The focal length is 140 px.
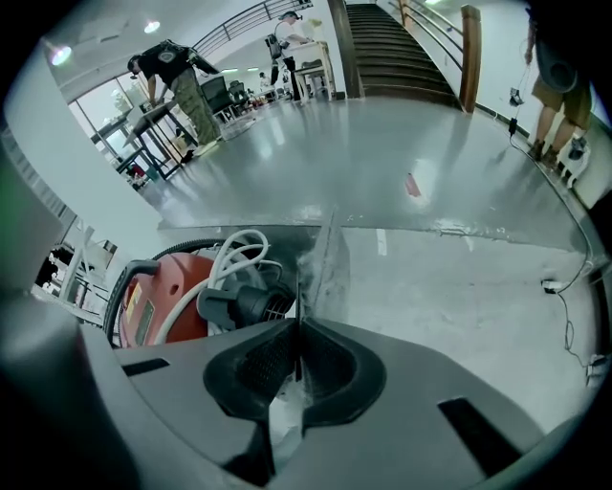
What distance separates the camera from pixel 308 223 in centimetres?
30.8

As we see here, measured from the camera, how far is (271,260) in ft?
0.950

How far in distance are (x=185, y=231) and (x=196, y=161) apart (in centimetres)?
120.3

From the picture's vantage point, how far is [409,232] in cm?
23.7

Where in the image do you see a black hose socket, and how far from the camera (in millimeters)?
(243, 304), 131 millimeters

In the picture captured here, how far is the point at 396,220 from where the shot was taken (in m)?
0.256

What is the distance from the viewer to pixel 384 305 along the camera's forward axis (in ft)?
0.628

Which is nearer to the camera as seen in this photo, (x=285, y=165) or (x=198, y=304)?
(x=198, y=304)

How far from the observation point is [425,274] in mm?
194

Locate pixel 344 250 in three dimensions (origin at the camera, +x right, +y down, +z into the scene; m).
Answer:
(0.072, 0.007, 0.250)

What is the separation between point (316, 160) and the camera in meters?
0.447

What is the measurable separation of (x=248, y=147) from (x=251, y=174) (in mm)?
417

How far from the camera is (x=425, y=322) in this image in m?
0.162

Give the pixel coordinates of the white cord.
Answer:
(227,256)

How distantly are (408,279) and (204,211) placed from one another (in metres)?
0.622

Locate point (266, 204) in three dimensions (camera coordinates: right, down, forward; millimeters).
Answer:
(-103, -115, 379)

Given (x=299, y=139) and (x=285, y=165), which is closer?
(x=285, y=165)

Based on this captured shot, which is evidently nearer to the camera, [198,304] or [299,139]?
[198,304]

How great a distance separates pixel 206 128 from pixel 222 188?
1.365m
